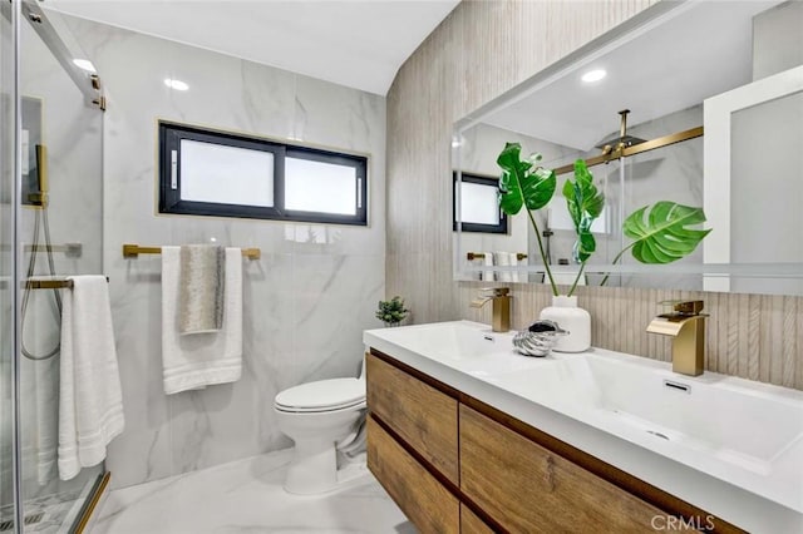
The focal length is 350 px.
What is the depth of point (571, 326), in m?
1.008
